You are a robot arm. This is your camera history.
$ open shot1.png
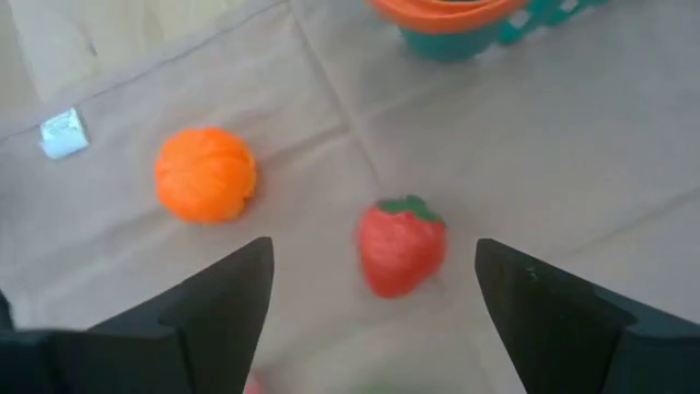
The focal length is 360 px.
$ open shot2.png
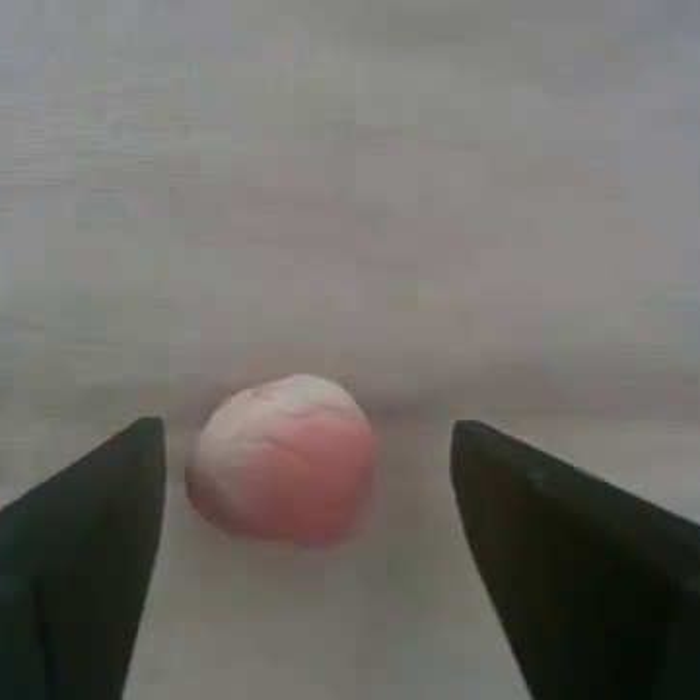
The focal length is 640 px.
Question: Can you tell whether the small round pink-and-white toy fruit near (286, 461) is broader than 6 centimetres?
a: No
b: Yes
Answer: a

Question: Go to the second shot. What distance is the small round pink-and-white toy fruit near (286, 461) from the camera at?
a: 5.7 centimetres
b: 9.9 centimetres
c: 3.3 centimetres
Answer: b

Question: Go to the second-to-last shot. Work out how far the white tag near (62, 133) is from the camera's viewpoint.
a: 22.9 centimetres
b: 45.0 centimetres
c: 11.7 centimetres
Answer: a

